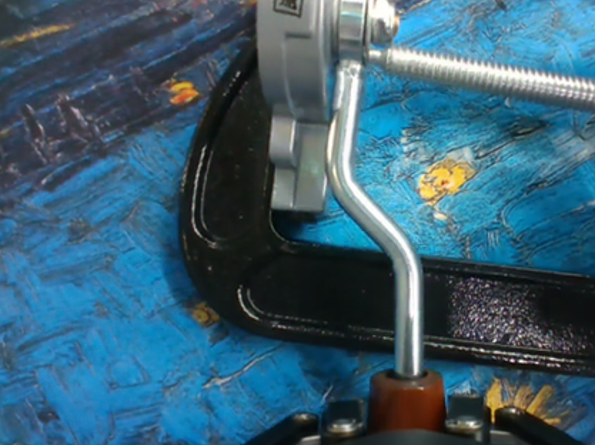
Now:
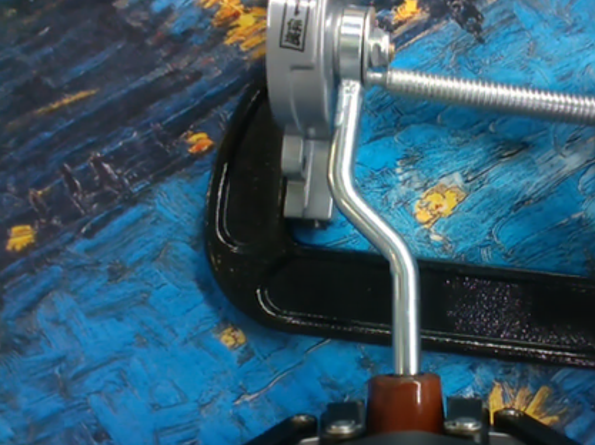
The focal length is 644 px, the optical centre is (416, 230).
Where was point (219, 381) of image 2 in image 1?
[187, 361]
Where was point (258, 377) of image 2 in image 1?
[233, 358]
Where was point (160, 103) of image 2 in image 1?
[142, 45]
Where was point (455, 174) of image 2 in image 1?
[465, 149]
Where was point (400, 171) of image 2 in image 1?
[405, 142]
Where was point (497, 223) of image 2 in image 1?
[507, 205]
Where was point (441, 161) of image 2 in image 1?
[451, 134]
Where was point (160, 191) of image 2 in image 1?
[135, 144]
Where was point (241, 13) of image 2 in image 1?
out of view
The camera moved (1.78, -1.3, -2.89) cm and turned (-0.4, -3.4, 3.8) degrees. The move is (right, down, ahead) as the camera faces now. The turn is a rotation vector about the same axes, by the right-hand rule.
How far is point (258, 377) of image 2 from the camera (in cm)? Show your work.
Match in image 1: (233, 358)
Lens distortion: small
With the camera's turn undone = (233, 358) rotated by (0.4, 3.4, -3.8) degrees = (282, 362)
Parallax in x = 282 - 258 = 24 px
Pixels from centre = 282 - 416 = -134 px
Depth = (focal length * move right - pixels from centre * move ahead) / parallax = (644 * 1.78 - (-134) * (-2.89)) / 24 = (1146.32 - 387.26) / 24 = 759.06 / 24 = 31.6 cm
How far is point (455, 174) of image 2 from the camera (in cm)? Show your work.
Match in image 1: (465, 149)
Lens distortion: small
With the camera's turn undone = (465, 149) rotated by (0.4, 3.4, -3.8) degrees = (498, 140)
Parallax in x = 498 - 455 = 43 px
Pixels from centre = 498 - 416 = 82 px
Depth = (focal length * move right - pixels from centre * move ahead) / parallax = (644 * 1.78 - 82 * (-2.89)) / 43 = (1146.32 - (-236.98)) / 43 = 1383.3 / 43 = 32.2 cm
